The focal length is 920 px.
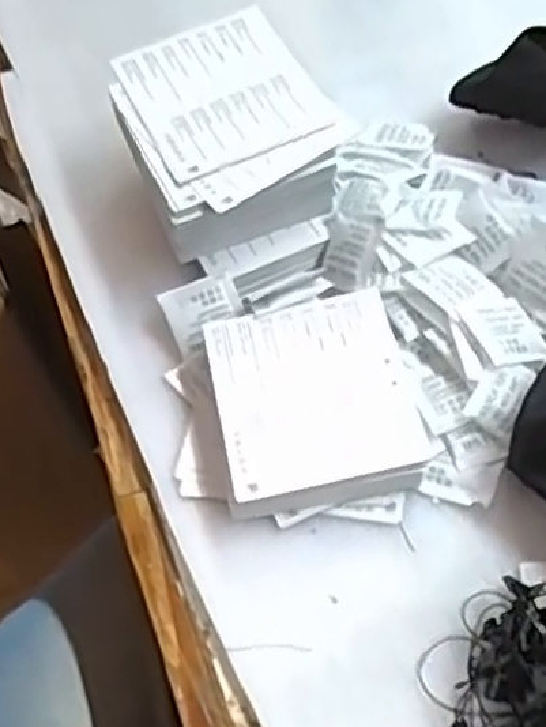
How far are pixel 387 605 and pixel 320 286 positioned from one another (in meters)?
0.163

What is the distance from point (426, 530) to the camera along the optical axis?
16.63 inches

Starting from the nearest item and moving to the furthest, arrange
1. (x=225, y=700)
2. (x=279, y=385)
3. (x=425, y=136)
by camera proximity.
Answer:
(x=225, y=700) < (x=279, y=385) < (x=425, y=136)

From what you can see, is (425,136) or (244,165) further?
(425,136)

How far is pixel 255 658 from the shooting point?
0.394 m

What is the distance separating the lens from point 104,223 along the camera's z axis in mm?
543

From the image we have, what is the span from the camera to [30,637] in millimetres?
488

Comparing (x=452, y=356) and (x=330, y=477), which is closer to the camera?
(x=330, y=477)

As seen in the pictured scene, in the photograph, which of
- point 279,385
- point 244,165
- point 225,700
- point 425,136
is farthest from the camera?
point 425,136

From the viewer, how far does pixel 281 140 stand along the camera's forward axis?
19.42 inches

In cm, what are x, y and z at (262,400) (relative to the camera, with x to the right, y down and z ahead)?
(-0.5, 1.8, 43.8)

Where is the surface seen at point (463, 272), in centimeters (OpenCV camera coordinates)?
(10.0, -4.7, 48.4)

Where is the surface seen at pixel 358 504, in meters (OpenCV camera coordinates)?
(0.040, 0.066, 0.428)

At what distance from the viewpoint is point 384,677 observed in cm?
38.5

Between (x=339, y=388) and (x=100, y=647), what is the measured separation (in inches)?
8.21

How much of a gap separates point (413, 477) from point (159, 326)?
163 mm

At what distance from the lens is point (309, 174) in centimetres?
48.8

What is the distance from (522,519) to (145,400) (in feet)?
0.652

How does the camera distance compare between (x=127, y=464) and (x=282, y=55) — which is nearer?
(x=127, y=464)

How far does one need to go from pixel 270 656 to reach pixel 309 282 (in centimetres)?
18.7

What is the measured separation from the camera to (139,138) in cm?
50.9

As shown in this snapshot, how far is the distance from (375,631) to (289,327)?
153mm

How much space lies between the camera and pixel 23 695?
1.492 ft
